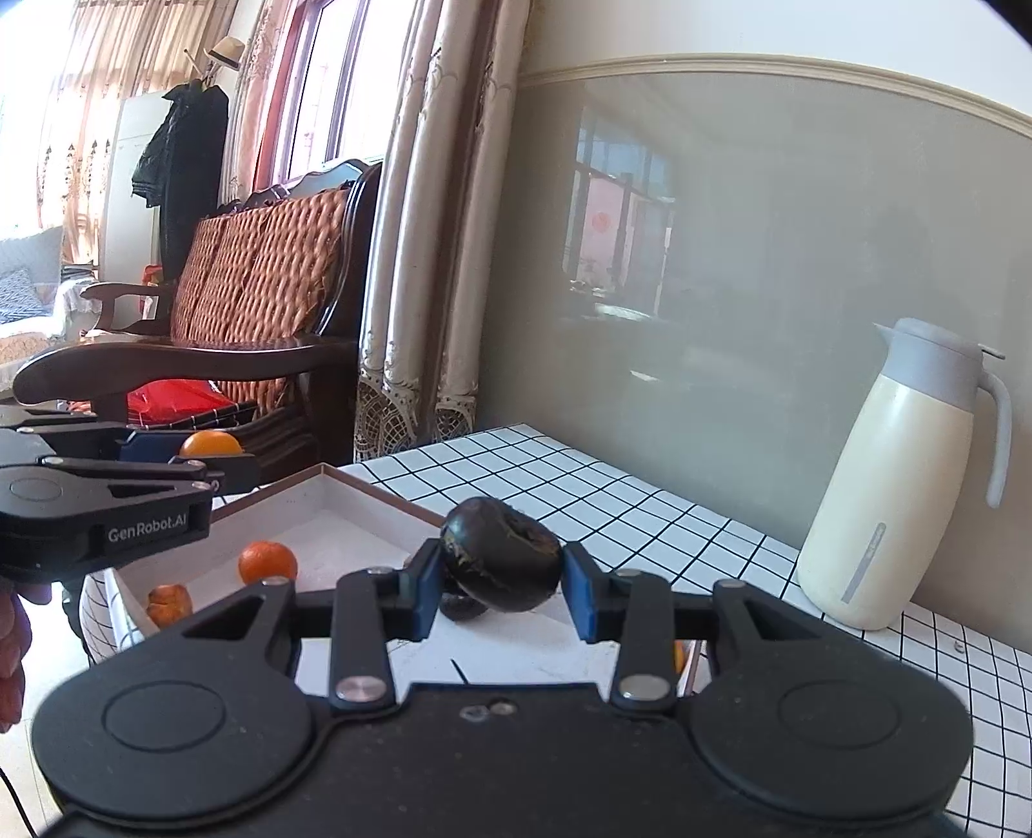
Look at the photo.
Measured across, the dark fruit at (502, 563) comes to 4 cm.
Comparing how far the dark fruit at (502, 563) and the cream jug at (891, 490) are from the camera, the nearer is the dark fruit.
